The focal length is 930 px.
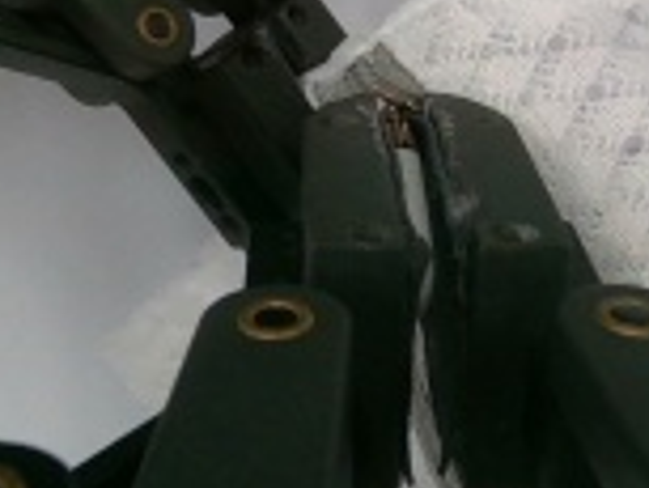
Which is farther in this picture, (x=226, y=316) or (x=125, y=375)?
(x=125, y=375)

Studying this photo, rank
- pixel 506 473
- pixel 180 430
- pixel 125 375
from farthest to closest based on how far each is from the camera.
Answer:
pixel 125 375
pixel 506 473
pixel 180 430

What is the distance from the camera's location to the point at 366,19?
18.1 cm

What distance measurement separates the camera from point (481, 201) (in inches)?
3.12

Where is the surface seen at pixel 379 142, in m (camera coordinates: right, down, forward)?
(0.006, -0.010, 0.092)

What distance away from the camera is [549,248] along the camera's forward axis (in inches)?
2.91

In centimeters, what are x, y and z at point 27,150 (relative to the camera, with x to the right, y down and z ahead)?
(-6.4, -2.1, 20.1)

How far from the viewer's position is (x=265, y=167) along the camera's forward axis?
0.124 m

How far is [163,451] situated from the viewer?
5.9 cm

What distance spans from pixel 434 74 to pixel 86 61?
46mm

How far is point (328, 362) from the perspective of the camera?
6.7cm

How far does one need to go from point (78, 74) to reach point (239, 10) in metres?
0.026

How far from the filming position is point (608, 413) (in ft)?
0.206

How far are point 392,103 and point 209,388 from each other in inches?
1.76

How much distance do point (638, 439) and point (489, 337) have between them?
0.019 m

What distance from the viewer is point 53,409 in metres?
0.176

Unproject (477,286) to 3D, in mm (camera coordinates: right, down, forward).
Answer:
(12, 3, 75)

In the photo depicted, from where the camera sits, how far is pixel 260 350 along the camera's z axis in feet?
0.223

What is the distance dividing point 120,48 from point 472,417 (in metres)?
0.060

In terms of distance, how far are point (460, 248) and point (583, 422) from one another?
0.057 ft

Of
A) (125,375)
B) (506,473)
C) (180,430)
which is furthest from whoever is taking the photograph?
(125,375)
